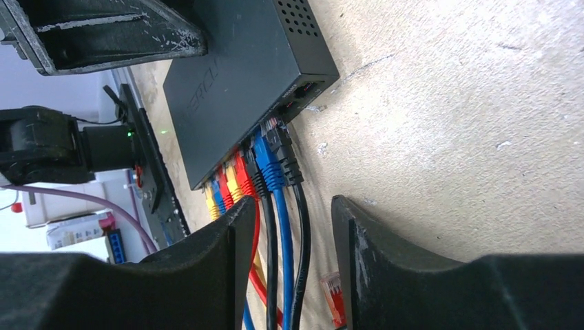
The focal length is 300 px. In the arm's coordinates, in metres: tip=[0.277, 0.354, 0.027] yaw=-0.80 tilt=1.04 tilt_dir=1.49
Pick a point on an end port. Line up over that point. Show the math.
End port: at (304, 91)
Going straight down, the gripper lands at: (312, 217)
Offset right in the image: about 0.002 m
Offset up in the image: about 0.064 m
Image right, in the arm's axes = (cos(yaw), sin(yaw)) = (cos(-0.80), sin(-0.80)) = (0.697, -0.717)
Image up, in the arm's axes = (-sin(yaw), cos(yaw)) = (0.717, 0.697)
Move = offset right * image right + offset up * image up = 0.002 * (0.697, -0.717) + 0.064 * (0.717, 0.697) = (0.047, 0.043) m
Target = tip + move = (0.277, 0.354) + (0.047, 0.043) = (0.324, 0.397) m
Distance to move = sqrt(0.047^2 + 0.043^2) = 0.064 m
Lined up already (within 0.02 m)? 0.064 >= 0.02, so no
